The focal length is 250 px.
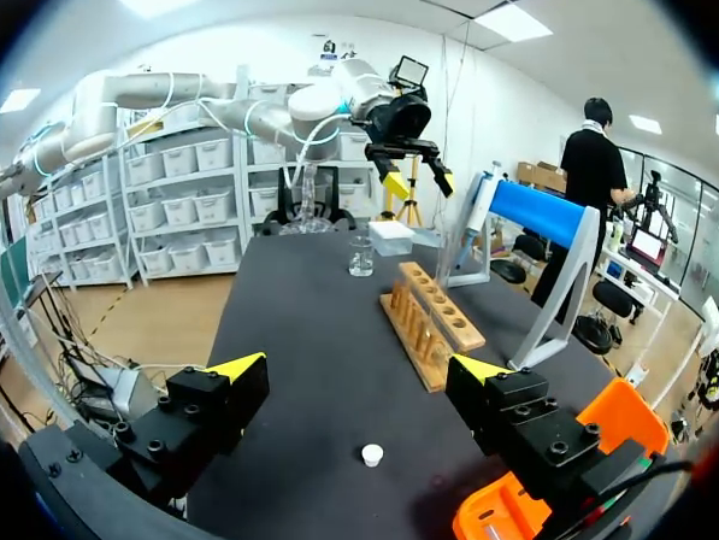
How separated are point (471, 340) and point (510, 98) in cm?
360.0

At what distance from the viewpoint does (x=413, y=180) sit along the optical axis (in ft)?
6.92

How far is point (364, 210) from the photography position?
2.10 m

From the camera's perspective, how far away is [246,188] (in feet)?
5.75

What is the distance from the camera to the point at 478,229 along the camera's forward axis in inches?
17.72

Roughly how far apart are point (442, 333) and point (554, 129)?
4.34 m

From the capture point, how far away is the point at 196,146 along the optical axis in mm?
1493

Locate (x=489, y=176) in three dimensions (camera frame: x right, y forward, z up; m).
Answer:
(0.244, 0.410, 0.175)

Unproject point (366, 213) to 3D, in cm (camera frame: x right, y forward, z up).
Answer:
(6.1, 211.9, 47.4)

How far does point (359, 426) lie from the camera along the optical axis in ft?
0.88

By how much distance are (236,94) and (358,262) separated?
5.838ft

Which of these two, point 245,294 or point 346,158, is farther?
point 346,158

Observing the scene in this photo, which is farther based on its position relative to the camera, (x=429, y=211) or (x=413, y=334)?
(x=429, y=211)

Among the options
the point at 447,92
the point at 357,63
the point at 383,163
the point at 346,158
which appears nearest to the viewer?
the point at 383,163

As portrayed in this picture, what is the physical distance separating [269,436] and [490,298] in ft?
1.71

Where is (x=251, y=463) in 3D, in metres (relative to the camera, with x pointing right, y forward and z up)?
(-0.122, 0.205, -0.218)

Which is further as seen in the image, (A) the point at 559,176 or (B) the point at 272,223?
(A) the point at 559,176

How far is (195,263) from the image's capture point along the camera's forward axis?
6.063ft

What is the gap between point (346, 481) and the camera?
0.656ft

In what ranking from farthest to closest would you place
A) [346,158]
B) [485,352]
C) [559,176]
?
1. [559,176]
2. [346,158]
3. [485,352]

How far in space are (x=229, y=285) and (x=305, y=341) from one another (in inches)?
73.14

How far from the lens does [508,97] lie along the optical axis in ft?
7.59
